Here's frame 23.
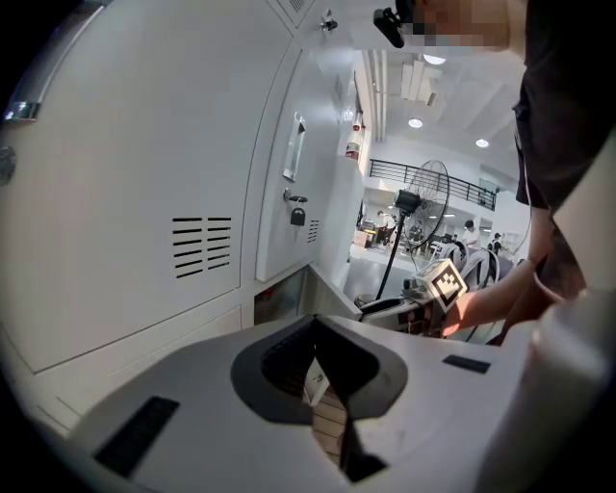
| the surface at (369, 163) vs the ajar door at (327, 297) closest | the ajar door at (327, 297) |
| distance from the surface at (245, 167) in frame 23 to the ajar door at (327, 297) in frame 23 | 0.315 metres |
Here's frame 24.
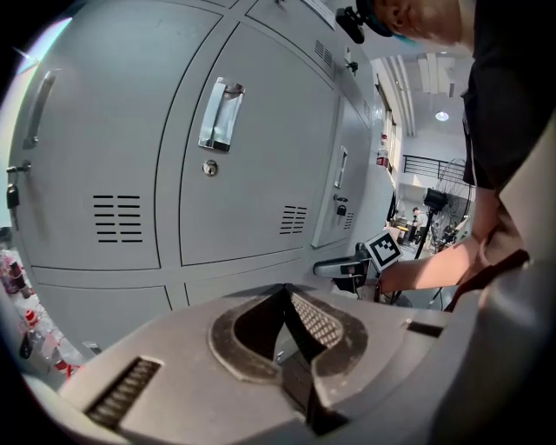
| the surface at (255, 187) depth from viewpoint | 0.204 metres |
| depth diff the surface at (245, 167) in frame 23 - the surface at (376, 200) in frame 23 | -5.024 metres |
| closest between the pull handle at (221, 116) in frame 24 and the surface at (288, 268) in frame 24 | the pull handle at (221, 116) in frame 24 |
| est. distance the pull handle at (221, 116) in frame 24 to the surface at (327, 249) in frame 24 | 0.430 metres |
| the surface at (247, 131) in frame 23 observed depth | 0.137 metres |
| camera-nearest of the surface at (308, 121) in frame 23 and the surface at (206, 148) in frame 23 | the surface at (206, 148) in frame 23 |
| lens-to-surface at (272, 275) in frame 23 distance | 0.252 metres |
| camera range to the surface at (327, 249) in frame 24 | 0.415 metres |
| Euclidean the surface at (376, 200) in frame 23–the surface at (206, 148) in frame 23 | 5.933 metres |
